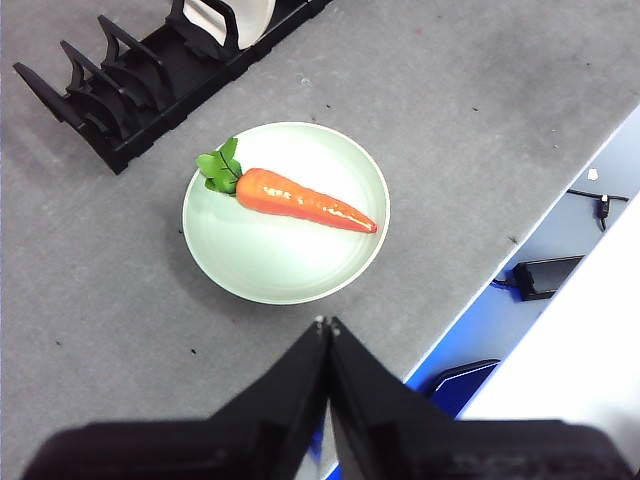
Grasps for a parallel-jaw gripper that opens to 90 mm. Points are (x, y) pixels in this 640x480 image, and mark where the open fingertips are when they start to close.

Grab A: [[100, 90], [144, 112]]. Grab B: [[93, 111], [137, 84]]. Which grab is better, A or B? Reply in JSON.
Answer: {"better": "B", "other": "finger_hits_object"}

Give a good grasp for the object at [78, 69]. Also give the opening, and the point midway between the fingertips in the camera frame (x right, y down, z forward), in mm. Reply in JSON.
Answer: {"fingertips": [[98, 108], [133, 87]], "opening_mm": 42, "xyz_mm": [-220, -150, 477]}

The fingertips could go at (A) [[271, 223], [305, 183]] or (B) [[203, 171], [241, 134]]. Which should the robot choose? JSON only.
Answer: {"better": "A", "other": "finger_hits_object"}

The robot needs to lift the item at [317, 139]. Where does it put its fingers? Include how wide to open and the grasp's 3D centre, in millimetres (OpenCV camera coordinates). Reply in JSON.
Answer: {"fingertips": [[270, 234], [290, 164]], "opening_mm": 84, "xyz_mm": [-48, -44, 465]}

